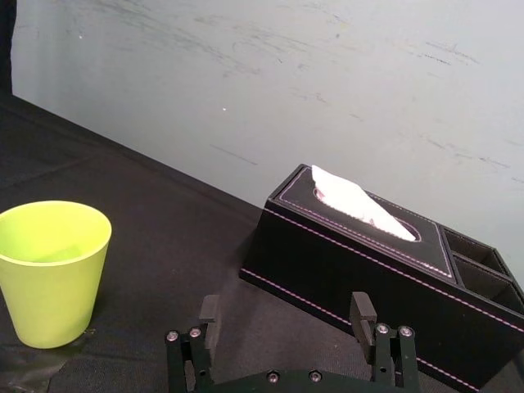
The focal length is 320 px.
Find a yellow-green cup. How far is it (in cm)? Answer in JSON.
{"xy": [52, 270], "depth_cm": 17.0}
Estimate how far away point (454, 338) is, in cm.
27.0
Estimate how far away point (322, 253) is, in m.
0.285
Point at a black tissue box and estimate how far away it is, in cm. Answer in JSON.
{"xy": [368, 262], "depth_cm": 27.3}
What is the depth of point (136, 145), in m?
0.815
